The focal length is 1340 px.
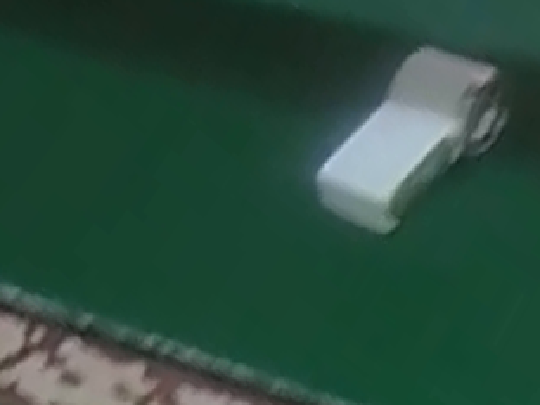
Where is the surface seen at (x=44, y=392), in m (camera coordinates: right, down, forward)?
(-0.087, 0.073, 0.538)

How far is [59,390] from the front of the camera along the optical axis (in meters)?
0.537

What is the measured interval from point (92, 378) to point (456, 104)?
200 mm

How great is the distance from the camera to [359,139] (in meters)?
0.597

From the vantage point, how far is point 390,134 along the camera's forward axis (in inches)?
23.58

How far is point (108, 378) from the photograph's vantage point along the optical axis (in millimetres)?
540

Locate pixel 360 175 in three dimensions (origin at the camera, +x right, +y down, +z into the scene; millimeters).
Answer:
(40, -12, 588)

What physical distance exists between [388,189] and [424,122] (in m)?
0.037

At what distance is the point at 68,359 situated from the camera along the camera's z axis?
0.548 metres

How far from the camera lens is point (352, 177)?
0.587 meters

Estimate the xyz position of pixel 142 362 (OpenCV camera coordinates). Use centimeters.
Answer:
(-5.0, 6.4, 54.7)

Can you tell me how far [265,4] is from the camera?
3.804ft

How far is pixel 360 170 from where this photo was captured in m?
0.590

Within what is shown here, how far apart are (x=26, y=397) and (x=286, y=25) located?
2.163 ft

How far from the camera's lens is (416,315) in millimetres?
1066
